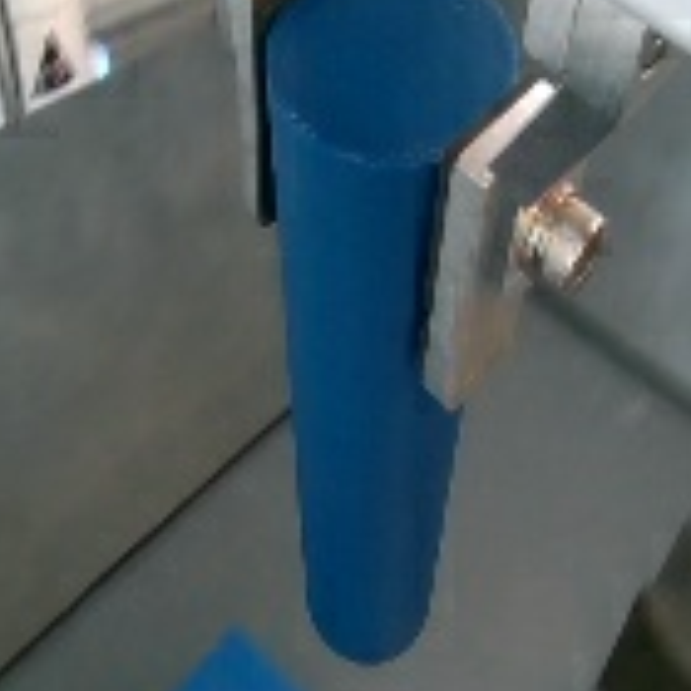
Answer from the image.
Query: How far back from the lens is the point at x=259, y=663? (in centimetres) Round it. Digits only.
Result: 39
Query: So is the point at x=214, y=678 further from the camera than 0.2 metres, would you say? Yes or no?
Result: Yes
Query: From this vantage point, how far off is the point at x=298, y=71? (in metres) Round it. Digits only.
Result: 0.13
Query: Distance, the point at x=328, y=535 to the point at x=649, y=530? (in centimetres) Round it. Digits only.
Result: 41
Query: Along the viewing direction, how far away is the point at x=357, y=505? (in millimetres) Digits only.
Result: 174
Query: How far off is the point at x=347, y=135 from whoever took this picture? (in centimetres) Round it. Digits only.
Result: 12
